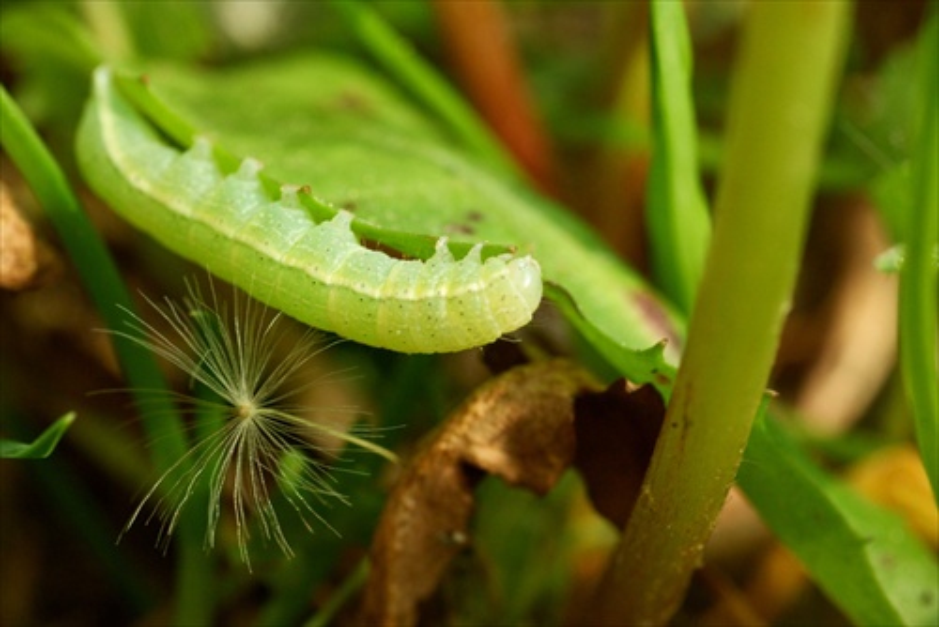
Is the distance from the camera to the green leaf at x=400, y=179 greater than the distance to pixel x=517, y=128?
nope
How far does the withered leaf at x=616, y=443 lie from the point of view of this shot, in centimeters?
7.9 centimeters
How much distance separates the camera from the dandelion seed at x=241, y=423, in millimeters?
79 millimeters
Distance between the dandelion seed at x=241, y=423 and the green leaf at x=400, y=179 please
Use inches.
0.6 inches
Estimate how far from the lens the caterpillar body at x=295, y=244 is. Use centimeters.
7.9 centimeters
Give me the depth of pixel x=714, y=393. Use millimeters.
69 millimeters
